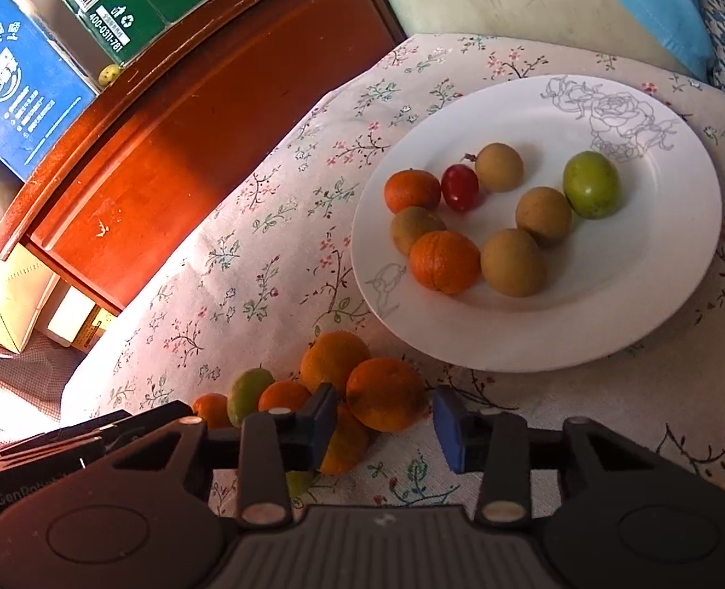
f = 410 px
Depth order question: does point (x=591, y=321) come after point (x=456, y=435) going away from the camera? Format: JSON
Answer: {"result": true}
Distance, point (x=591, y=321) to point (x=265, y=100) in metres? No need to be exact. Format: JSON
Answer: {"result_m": 0.36}
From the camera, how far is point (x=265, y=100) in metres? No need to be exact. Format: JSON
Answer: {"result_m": 0.37}
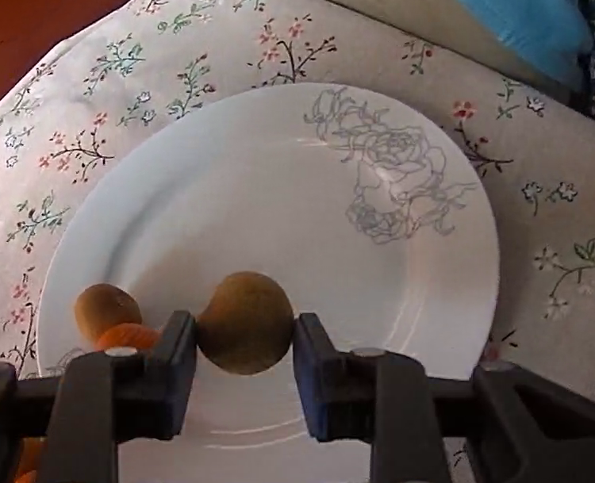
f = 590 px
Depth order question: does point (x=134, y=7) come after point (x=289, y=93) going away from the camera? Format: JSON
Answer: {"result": true}
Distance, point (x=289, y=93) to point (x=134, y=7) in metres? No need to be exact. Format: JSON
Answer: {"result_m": 0.20}
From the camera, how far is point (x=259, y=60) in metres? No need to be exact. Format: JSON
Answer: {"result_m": 0.33}
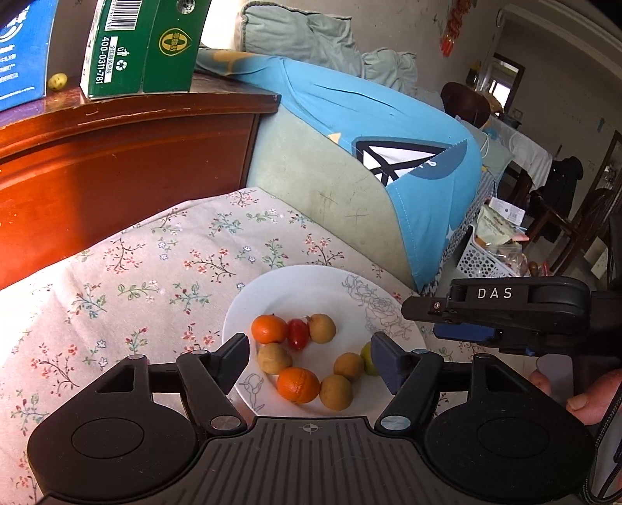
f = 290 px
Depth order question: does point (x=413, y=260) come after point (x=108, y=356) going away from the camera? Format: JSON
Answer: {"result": true}
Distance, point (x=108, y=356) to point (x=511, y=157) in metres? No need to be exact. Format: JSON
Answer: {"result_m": 2.00}
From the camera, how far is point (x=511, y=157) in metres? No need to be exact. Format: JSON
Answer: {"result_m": 1.39}
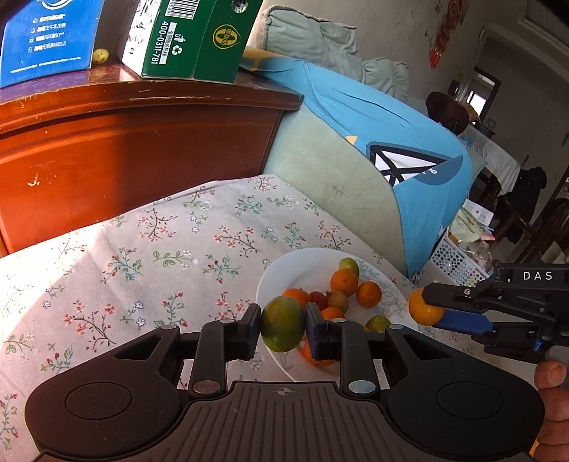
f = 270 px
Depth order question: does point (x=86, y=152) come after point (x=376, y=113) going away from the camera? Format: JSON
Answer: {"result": false}
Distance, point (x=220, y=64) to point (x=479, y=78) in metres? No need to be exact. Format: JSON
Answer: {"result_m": 5.07}
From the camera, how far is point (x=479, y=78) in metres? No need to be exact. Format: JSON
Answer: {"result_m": 2.93}
